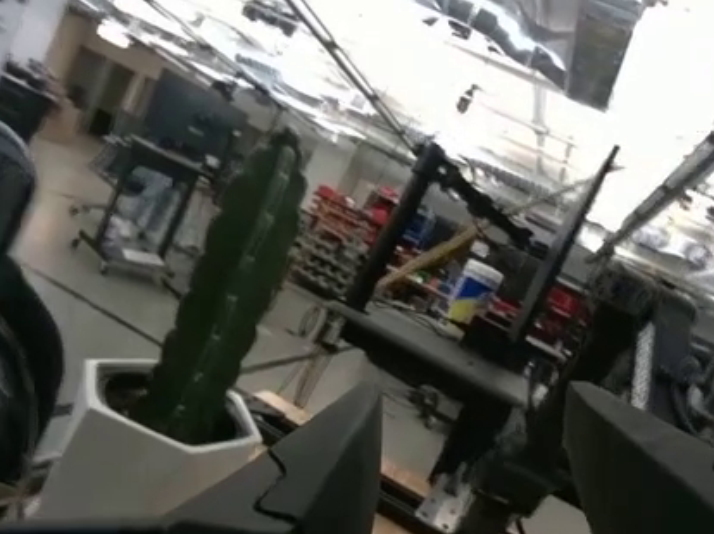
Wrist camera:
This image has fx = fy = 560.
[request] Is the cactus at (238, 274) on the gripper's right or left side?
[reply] left
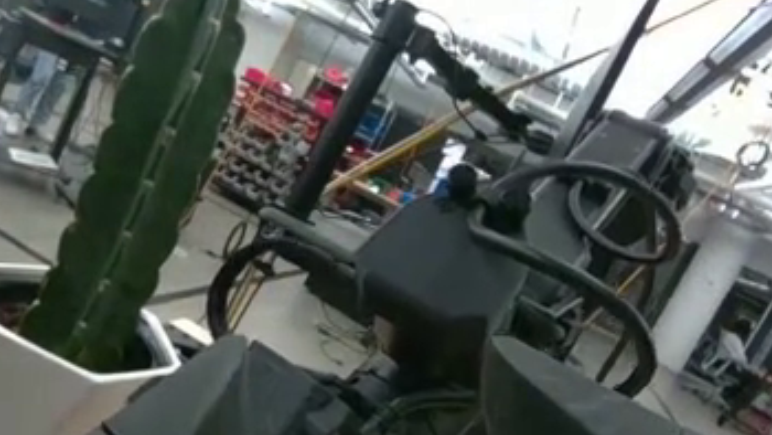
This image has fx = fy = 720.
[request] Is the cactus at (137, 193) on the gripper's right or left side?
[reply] left
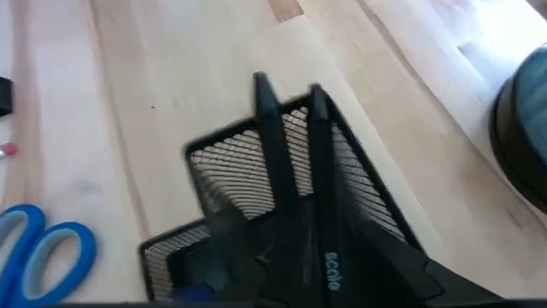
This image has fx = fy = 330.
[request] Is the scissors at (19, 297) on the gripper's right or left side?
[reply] left
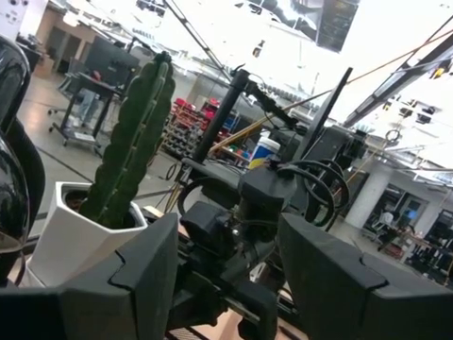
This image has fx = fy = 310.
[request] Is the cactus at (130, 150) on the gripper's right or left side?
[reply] left
